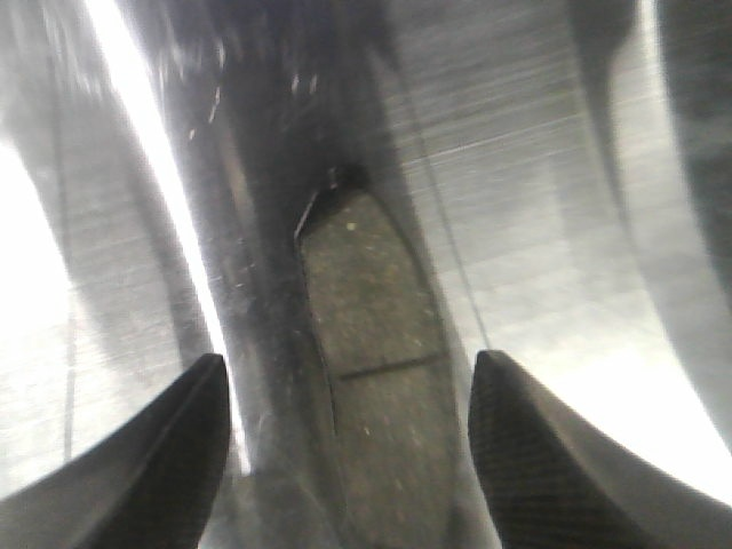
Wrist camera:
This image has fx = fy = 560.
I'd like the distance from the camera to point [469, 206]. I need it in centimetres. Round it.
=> Point [469, 206] has a depth from the camera of 17cm.
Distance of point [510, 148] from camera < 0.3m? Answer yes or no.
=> yes
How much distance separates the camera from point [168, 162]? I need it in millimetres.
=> In this image, the depth of point [168, 162] is roughly 163mm.
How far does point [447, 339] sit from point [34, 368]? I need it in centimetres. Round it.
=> The distance of point [34, 368] from point [447, 339] is about 12cm.
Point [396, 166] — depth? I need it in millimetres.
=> Point [396, 166] has a depth from the camera of 165mm.
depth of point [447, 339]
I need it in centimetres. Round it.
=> In camera coordinates, point [447, 339] has a depth of 17cm.
